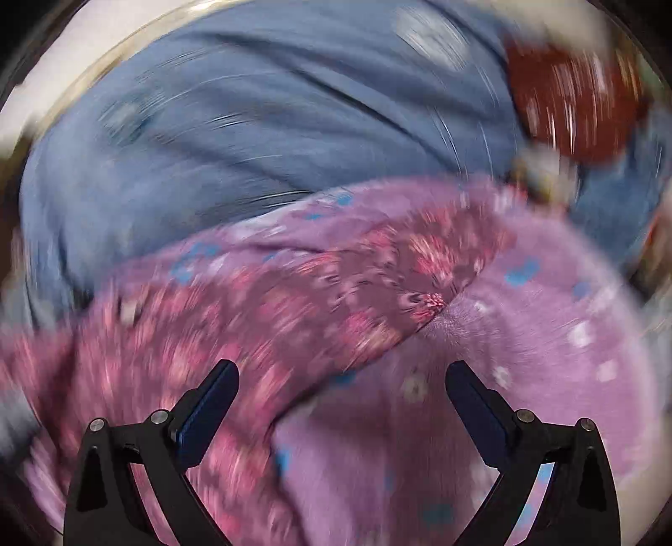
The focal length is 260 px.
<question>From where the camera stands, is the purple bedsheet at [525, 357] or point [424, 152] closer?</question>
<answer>The purple bedsheet at [525, 357]</answer>
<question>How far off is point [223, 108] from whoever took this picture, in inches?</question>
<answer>Roughly 11.0 inches</answer>
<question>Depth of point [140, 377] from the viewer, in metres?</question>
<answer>Roughly 0.215 metres</answer>
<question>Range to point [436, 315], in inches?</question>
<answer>Roughly 9.1 inches</answer>
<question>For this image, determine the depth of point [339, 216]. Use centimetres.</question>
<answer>Roughly 31.4 centimetres</answer>
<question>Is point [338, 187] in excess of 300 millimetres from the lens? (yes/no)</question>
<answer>Yes</answer>
